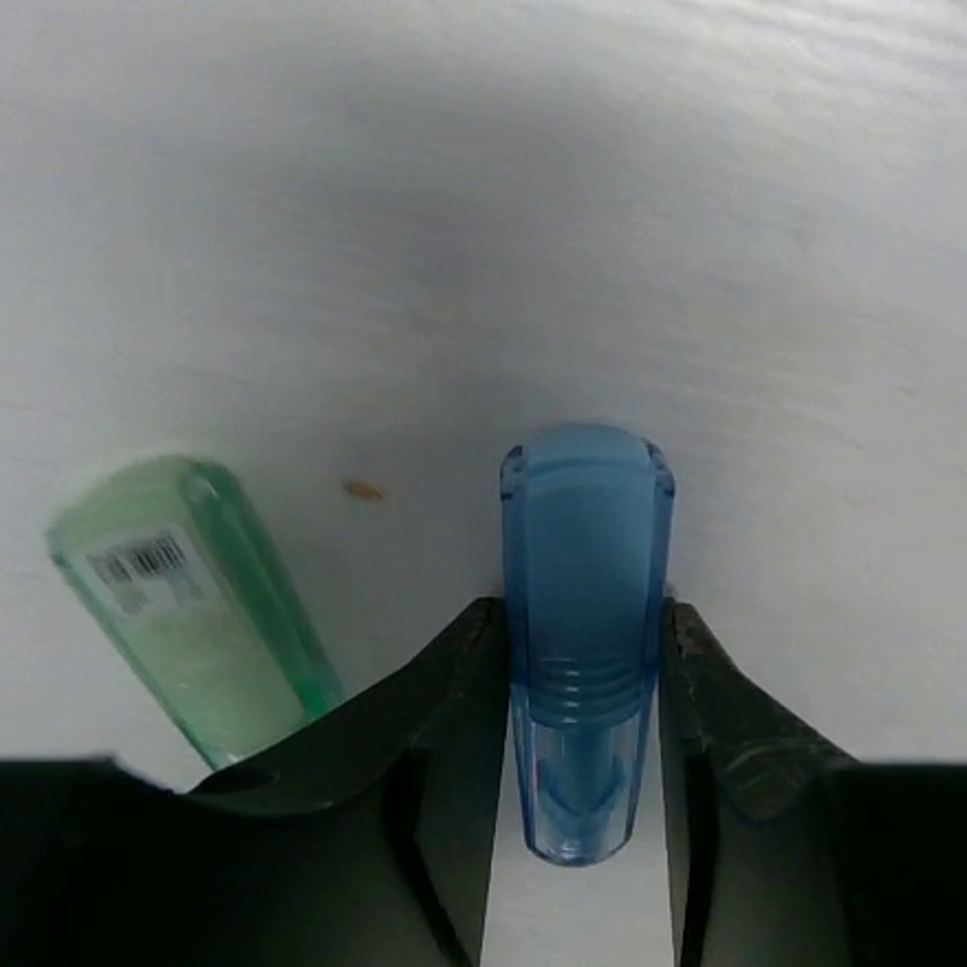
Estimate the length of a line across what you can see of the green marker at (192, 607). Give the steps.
Actual span ≈ 2.9 cm
Edge pixels: (120, 650), (278, 558)
Span in the image = √((278 - 120)² + (650 - 558)²) = 183 px
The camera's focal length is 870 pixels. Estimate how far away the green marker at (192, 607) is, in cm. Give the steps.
Distance from the camera = focal length · actual span / span in the image = 870 · 2.9 / 183 = 13.8 cm
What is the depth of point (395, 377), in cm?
13.2
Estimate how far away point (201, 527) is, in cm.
12.9
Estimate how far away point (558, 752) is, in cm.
14.8
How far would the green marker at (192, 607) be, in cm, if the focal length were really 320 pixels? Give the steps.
Distance from the camera = focal length · actual span / span in the image = 320 · 2.9 / 183 = 5.1 cm
